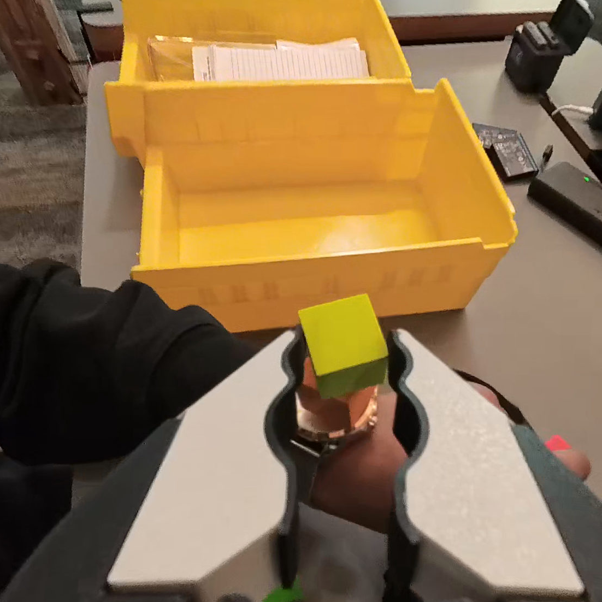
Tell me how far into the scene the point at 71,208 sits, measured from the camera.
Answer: 61.1in.
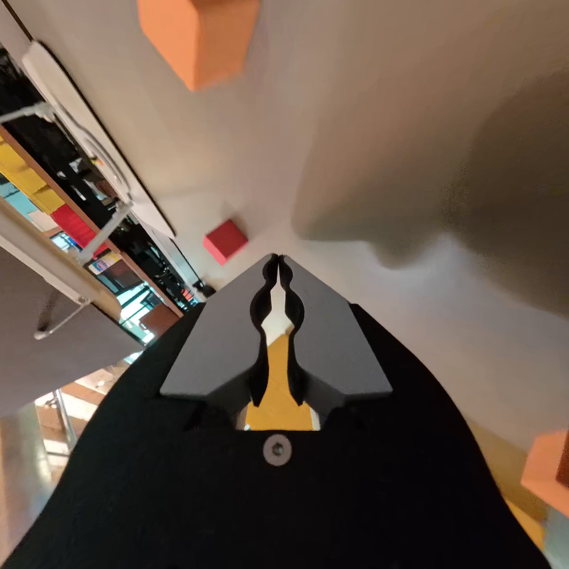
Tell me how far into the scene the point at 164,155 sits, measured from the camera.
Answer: 7.9in.
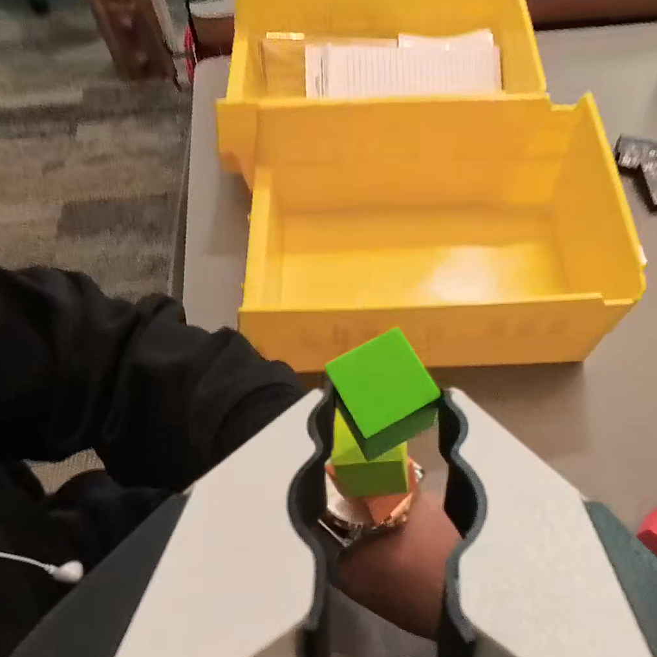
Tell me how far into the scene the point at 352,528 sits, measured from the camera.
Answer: 8.2in.
